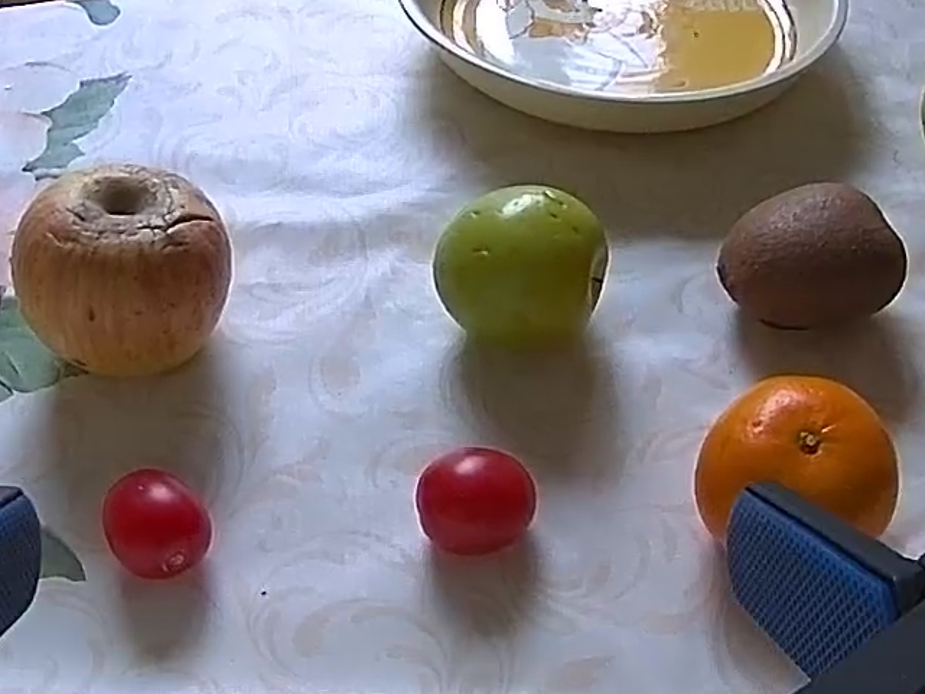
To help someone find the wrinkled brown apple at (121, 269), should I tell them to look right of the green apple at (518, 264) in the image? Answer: no
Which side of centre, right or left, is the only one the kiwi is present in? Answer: right
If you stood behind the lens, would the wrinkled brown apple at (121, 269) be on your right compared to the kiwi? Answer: no
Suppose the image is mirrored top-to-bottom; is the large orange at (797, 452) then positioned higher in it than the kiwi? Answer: yes
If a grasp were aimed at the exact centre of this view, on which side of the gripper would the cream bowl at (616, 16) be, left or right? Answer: right
